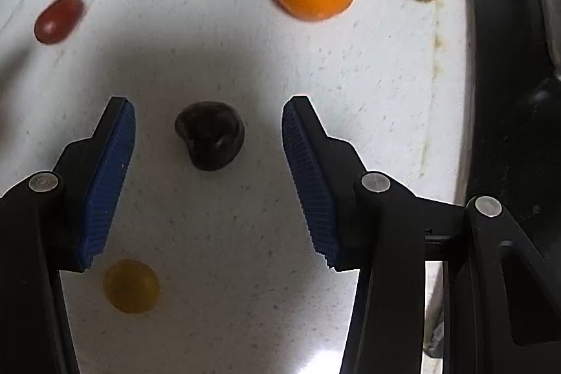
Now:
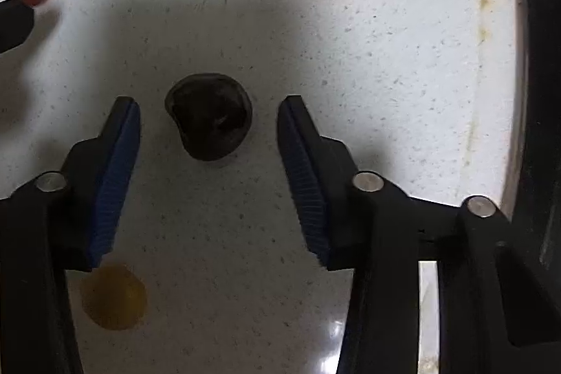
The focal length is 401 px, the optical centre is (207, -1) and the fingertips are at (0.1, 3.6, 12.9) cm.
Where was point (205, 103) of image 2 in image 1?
[209, 125]
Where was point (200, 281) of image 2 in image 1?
[203, 273]
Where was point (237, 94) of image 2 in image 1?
[233, 117]
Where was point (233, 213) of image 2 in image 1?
[229, 215]
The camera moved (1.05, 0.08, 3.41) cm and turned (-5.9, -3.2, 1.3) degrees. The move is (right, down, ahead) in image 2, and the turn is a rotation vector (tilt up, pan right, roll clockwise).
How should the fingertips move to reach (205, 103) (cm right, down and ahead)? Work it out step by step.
In image 1: (209, 125)
Lens distortion: small
Without the rotation = (209, 125) rotated by (5.9, 3.2, -1.3) degrees = (233, 81)
Shift in x = 233 - 205 = 28 px
Pixels from centre = 233 - 207 = 26 px
Depth = (focal length * move right - pixels from centre * move ahead) / shift = (401 * 1.05 - 26 * 3.41) / 28 = (421.05 - 88.66) / 28 = 332.39 / 28 = 11.9 cm
Right of the camera = (x - centre x) * depth / focal length = (205 - 207) * 11.9 / 401 = -0.1 cm
Down from the camera = (y - centre y) * depth / focal length = (103 - (-1)) * 11.9 / 401 = 3.1 cm
Offset = (right, down, depth) - fingertips = (-0.1, 3.1, 11.9) - (0.1, 3.6, 12.9) = (-0.2, -0.5, -1.0) cm
Would the fingertips close on that exact spot? yes
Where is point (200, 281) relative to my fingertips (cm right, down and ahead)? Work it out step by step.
In image 1: (203, 273)
Lens distortion: significant, but it mostly cancels in the depth
Without the rotation = (203, 273) rotated by (5.9, 3.2, -1.3) degrees = (230, 216)
Shift in y = 216 - 281 = -65 px
Pixels from centre = 216 - (-1) = 217 px
Depth = (focal length * move down - pixels from centre * move ahead) / shift = (401 * 0.08 - 217 * 3.41) / (-65) = (32.08 - 739.97) / (-65) = -707.89 / (-65) = 10.9 cm
Right of the camera ~ -0.2 cm
Down from the camera ~ 9.4 cm
Offset = (right, down, depth) - fingertips = (-0.2, 9.4, 10.9) - (0.1, 3.6, 12.9) = (-0.3, 5.8, -2.0) cm
Would the fingertips close on that exact spot? no
